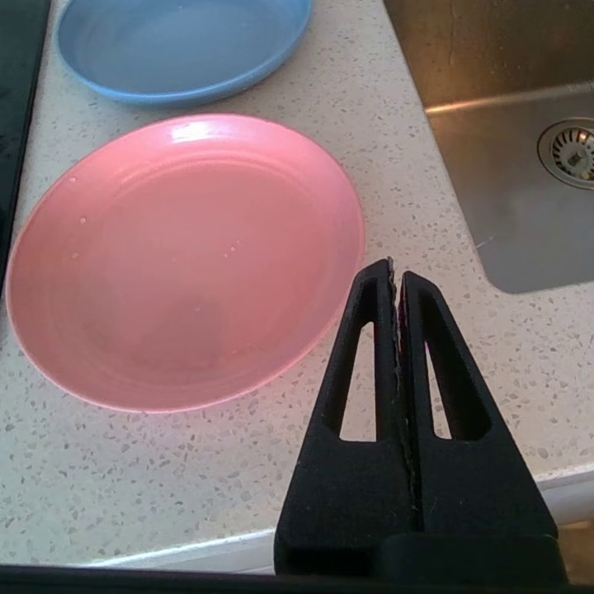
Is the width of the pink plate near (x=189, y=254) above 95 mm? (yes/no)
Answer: yes
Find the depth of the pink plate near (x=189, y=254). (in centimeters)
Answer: 31.4
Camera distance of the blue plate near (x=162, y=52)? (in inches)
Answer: 16.5
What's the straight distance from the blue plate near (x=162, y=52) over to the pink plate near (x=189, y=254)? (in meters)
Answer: 0.203
